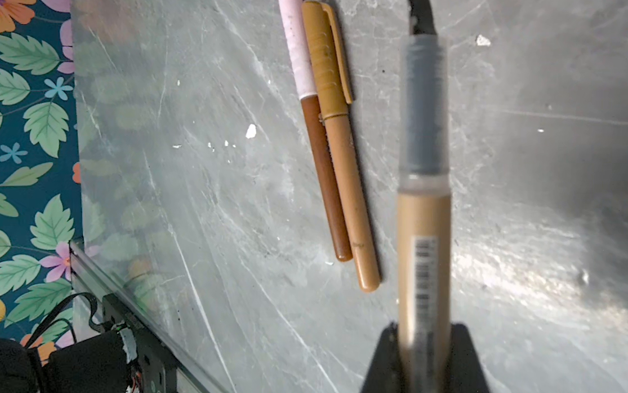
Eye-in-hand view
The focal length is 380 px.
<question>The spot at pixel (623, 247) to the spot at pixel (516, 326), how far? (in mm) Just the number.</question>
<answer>50</answer>
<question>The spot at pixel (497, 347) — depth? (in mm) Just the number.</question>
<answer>145</answer>
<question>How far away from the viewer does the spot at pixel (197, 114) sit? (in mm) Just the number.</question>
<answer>333</answer>
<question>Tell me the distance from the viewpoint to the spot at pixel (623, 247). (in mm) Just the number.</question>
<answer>101</answer>
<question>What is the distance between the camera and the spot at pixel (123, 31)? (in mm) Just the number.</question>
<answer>455</answer>
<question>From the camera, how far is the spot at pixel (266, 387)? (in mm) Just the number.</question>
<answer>300</answer>
